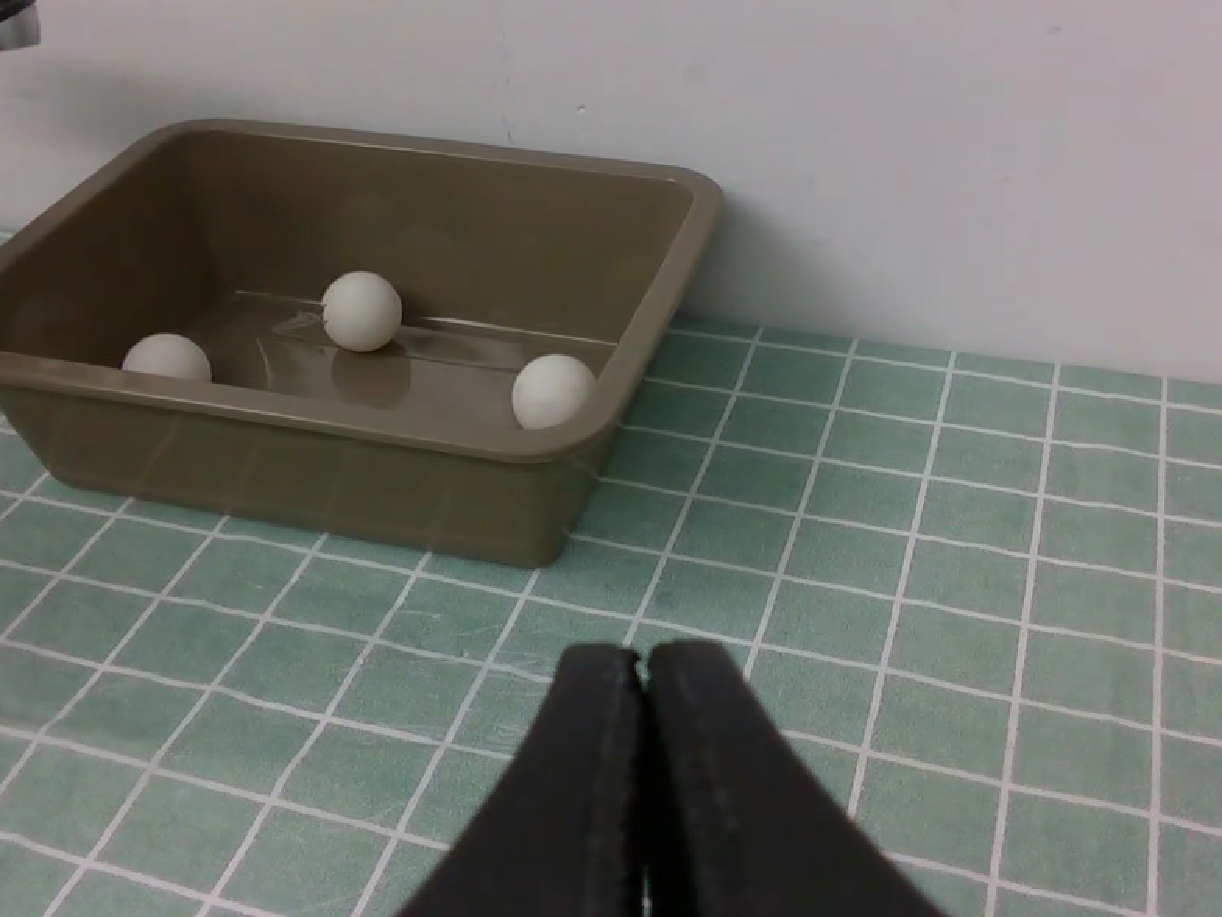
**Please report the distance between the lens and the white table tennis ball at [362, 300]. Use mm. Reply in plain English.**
Measured from the camera, the white table tennis ball at [362, 300] is 707 millimetres away.

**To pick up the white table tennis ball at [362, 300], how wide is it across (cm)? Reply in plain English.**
Measured across, the white table tennis ball at [362, 300] comes to 3.9 centimetres.

